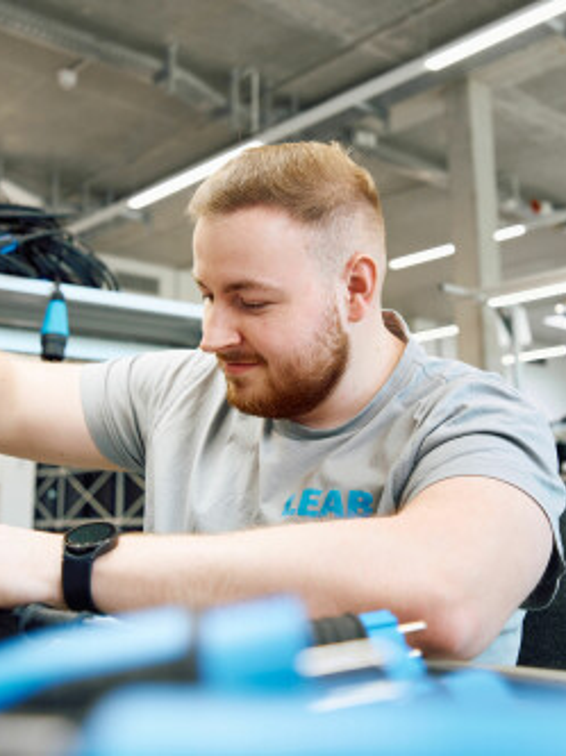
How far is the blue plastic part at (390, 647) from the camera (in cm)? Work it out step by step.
Edge pixels: (389, 612), (389, 678)
Actual size ≈ 3.1 cm
Size in pixels = 678 − 612 = 66 px
Focal length ≈ 840 px
Depth = focal length × actual size / size in pixels = 840 × 3.1 / 66 = 39.5 cm
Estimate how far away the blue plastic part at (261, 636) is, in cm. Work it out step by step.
Edge pixels: (196, 642), (312, 641)
Actual size ≈ 3.1 cm
Size in pixels = √((312 − 196)² + (642 − 641)²) = 116 px
Depth = focal length × actual size / size in pixels = 840 × 3.1 / 116 = 22.4 cm
